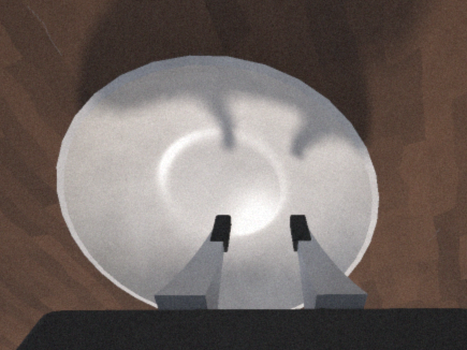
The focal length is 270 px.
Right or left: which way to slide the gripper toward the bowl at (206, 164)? Left
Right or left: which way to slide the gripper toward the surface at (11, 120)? Left
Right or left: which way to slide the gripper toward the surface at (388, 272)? Right
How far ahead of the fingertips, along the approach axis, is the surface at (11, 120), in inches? 1.5 inches
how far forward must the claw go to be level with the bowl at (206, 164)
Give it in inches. 1.3 inches
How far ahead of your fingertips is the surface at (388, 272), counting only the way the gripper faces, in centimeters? 3.7 centimeters
